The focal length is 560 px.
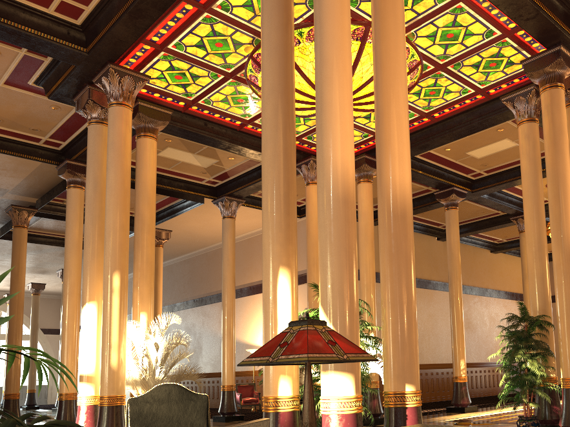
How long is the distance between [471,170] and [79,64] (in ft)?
31.2

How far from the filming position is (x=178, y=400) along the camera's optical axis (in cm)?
391

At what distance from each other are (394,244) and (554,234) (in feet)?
13.2

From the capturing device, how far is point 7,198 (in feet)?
55.3

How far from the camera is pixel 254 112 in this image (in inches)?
449

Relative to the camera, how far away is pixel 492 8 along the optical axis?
27.1 ft

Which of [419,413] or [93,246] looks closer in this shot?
[419,413]

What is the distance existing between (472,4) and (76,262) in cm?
919

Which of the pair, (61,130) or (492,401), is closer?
(61,130)

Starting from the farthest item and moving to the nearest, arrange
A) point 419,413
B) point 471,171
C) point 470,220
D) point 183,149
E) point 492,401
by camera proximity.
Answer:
point 470,220 > point 492,401 > point 471,171 > point 183,149 > point 419,413

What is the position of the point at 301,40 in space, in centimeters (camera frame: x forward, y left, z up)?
(875, -23, 251)

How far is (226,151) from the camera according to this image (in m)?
13.2

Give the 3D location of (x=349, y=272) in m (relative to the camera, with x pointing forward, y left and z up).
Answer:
(4.81, -0.56, -0.51)

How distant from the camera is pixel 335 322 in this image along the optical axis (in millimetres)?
4672

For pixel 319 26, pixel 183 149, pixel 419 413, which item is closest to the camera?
pixel 419 413

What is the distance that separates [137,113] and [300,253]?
29.7 ft

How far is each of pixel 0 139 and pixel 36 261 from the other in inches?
541

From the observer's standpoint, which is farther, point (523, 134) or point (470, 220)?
point (470, 220)

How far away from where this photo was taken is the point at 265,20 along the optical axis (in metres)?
6.24

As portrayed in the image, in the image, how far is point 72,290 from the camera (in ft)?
40.5

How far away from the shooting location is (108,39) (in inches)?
341

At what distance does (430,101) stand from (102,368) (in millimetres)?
7430

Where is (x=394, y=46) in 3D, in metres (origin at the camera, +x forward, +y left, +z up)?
(5.98, -1.10, 1.68)
